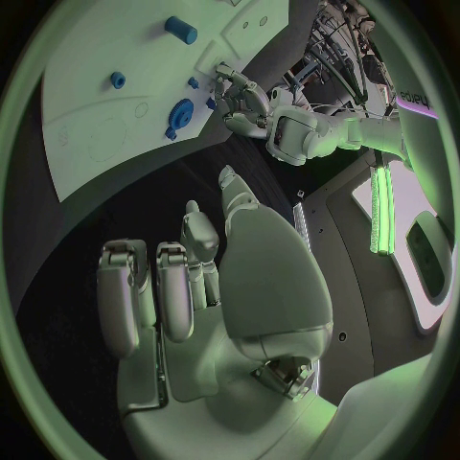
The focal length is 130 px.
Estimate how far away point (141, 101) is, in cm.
12.6
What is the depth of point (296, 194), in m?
2.431
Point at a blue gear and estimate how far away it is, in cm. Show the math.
Position in the image: (181, 115)
Endpoints: (172, 128), (190, 100)
Span in the image = sqrt((190 - 172)^2 + (128 - 100)^2) = 33 px
Real span: about 5.8 cm
Depth = focal length * real span / span in the image = 130 * 5.8 / 33 = 22.8 cm
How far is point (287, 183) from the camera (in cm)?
240.1
